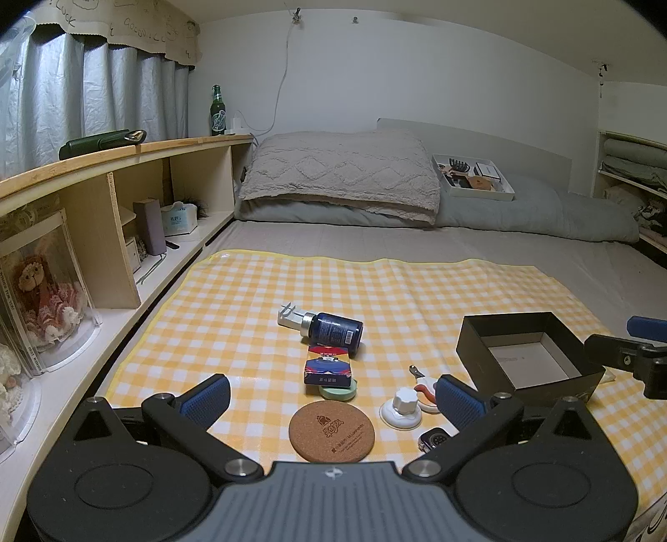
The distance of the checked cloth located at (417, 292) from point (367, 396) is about 33 cm.
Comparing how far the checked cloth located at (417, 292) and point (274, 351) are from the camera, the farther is the checked cloth located at (417, 292).
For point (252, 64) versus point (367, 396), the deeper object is point (252, 64).
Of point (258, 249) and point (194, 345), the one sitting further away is point (258, 249).
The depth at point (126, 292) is 48 cm.
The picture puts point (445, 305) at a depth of 62 cm.
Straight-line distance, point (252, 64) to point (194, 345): 128 cm.
